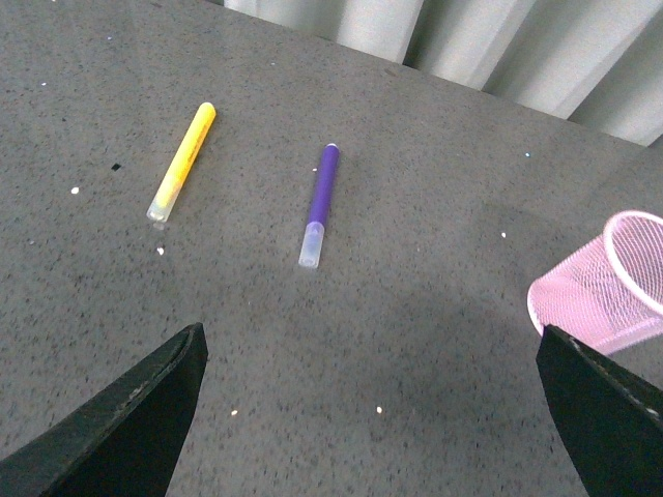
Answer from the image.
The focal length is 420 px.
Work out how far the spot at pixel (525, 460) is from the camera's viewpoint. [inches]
Roughly 10.9 inches

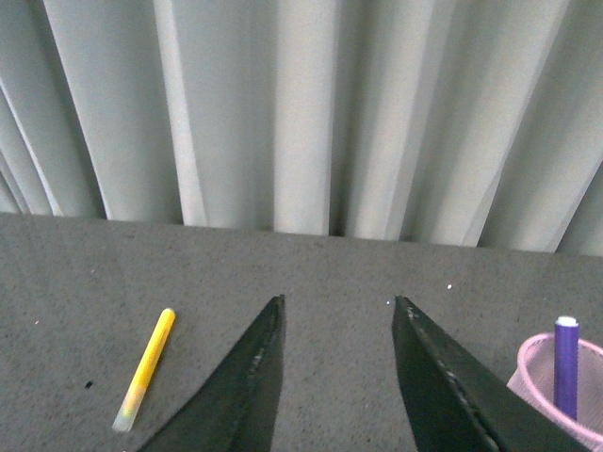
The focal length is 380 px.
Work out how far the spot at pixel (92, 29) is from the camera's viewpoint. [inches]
Roughly 17.5 inches

